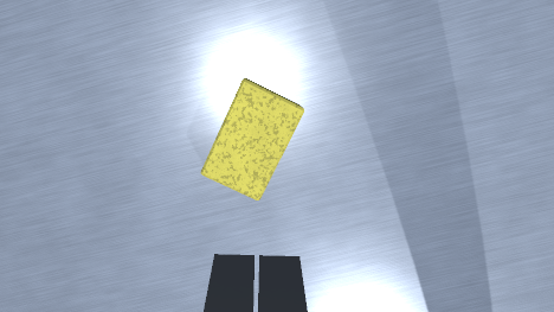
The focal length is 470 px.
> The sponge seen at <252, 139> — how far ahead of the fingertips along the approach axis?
About 281 mm.
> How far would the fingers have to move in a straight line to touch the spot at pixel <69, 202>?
About 365 mm.
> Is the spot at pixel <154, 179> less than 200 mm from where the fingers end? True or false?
False.
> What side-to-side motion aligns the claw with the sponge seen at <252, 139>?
Left 7 mm.
